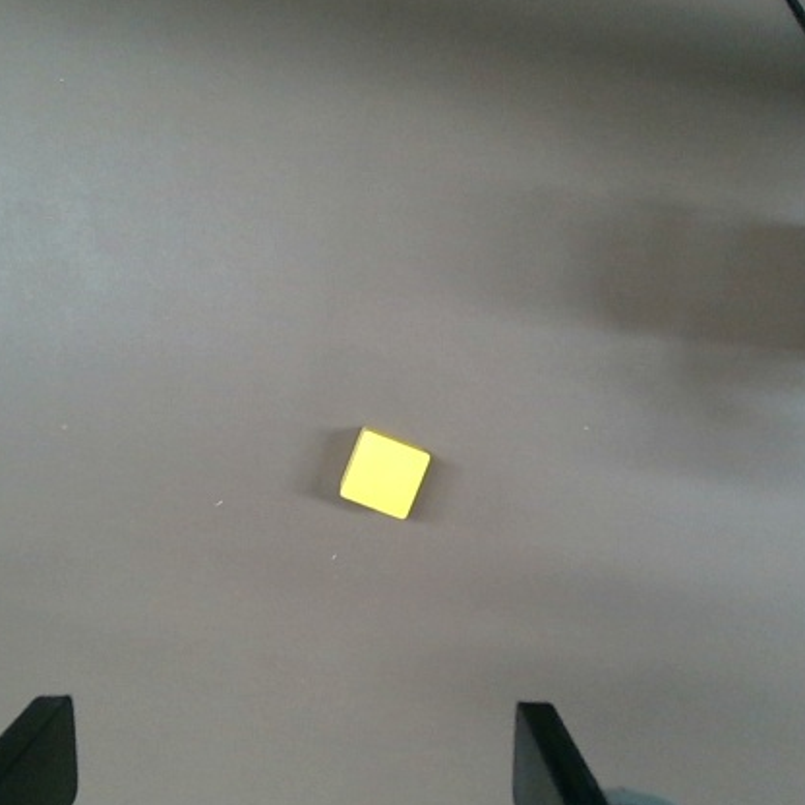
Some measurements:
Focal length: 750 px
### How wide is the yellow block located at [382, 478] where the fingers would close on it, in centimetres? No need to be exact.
5 centimetres

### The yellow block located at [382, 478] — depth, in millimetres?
525 millimetres

